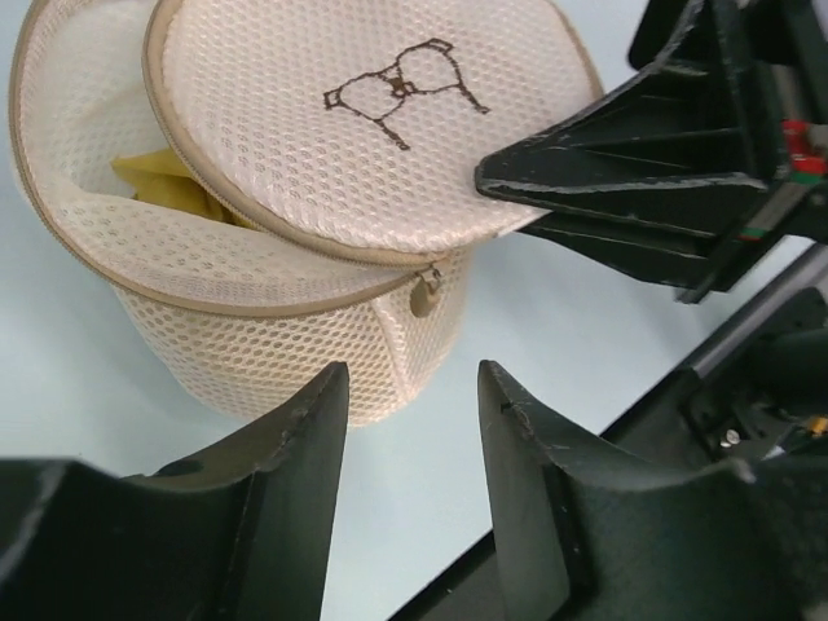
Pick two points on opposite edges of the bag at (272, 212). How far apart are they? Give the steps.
True span: about 14.9 cm
Edges: (38, 212), (540, 212)
Apparent span = 540 - 38 = 502 px
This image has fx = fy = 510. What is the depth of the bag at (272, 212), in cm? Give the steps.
Depth = focal length * true span / apparent span = 510 * 14.9 / 502 = 15.1 cm
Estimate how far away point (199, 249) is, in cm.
15.2
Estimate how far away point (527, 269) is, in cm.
33.2
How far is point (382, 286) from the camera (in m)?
0.160
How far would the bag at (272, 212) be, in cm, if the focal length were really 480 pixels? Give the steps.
Depth = focal length * true span / apparent span = 480 * 14.9 / 502 = 14.2 cm
